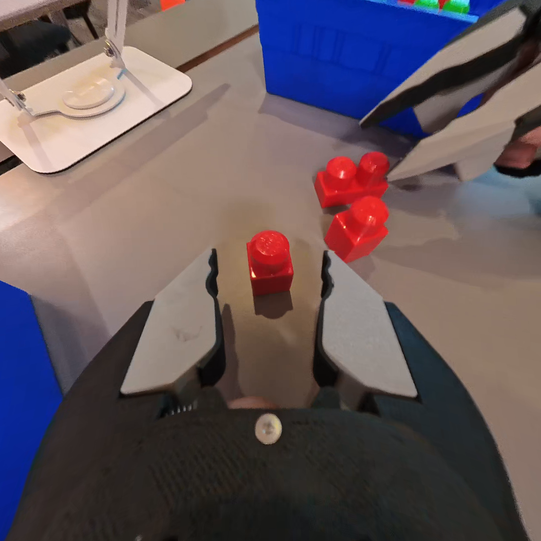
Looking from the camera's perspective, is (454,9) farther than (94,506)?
Yes

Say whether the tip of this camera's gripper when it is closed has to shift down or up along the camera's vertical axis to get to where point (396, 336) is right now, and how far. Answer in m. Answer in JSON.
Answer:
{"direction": "down", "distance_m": 0.037}

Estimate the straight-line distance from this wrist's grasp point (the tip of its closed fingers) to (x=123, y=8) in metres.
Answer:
0.330

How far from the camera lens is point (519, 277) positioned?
0.659 ft

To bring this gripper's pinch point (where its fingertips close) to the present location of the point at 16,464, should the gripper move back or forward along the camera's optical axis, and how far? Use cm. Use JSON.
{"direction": "back", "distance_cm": 4.5}

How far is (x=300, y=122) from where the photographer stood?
0.285m

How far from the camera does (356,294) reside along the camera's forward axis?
9.5 centimetres

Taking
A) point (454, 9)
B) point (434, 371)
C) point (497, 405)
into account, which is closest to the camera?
point (434, 371)

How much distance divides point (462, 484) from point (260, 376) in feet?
0.453

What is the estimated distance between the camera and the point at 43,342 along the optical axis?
0.174 metres

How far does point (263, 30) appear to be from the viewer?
0.802 feet

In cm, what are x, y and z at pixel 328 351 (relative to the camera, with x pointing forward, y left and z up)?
(7.1, -1.8, -2.5)

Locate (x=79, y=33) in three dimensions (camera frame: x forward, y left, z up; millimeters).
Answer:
(1829, 1536, 1913)

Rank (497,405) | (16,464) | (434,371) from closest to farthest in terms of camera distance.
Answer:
1. (434,371)
2. (16,464)
3. (497,405)

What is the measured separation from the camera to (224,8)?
0.408 m

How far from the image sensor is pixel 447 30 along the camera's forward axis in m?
0.187

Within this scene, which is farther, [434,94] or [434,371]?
[434,94]

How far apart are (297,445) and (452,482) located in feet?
0.098

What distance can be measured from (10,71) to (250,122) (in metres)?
1.312

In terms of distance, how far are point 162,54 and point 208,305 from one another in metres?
0.452

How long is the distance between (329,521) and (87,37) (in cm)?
295.5

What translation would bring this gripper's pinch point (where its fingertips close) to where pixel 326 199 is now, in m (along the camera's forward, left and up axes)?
(0.065, -0.054, 0.054)

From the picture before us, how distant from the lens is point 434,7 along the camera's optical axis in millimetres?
238

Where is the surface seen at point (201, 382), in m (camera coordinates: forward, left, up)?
(0.069, 0.021, -0.034)

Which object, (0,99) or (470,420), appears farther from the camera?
(0,99)

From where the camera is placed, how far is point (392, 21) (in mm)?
197

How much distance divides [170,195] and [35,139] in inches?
7.37
